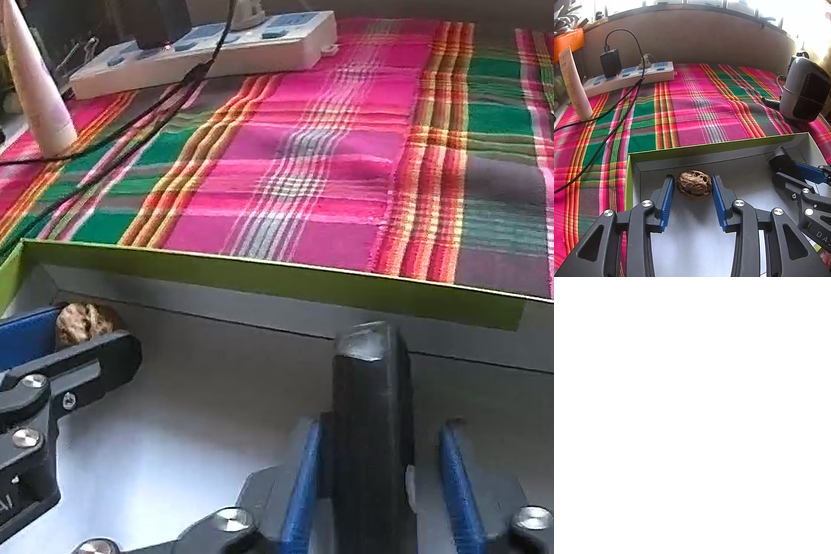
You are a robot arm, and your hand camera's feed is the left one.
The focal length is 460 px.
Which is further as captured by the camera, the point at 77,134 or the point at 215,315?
the point at 77,134

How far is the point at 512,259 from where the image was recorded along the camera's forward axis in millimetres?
158

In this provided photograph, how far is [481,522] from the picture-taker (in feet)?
0.23

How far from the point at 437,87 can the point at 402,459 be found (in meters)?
0.24

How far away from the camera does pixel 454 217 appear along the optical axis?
179 mm

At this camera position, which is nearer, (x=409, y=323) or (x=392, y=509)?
(x=392, y=509)

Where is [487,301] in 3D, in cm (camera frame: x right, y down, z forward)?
(5.5, 0.6, 11.1)

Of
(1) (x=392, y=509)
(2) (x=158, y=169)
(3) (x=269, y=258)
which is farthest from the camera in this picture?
(2) (x=158, y=169)

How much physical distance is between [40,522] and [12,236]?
19.2 centimetres

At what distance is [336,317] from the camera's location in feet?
0.46

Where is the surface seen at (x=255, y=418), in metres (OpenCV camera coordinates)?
(-0.008, 0.044, 0.141)

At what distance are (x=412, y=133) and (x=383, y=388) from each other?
6.46 inches

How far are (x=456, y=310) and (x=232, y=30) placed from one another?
0.33 m

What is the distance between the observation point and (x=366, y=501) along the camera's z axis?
9.4cm

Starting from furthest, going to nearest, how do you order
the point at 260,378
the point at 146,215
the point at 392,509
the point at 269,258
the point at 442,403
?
the point at 146,215
the point at 269,258
the point at 260,378
the point at 442,403
the point at 392,509

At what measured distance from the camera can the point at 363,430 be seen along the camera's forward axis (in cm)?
10.3

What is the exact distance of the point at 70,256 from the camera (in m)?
0.18

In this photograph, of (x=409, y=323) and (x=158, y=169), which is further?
(x=158, y=169)

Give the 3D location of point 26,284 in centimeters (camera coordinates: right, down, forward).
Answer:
(-11.9, 0.1, 19.2)

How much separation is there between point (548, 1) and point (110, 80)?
1.387 feet

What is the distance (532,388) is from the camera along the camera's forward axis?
0.12m

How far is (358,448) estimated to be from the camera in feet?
0.33

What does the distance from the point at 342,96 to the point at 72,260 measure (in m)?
0.19
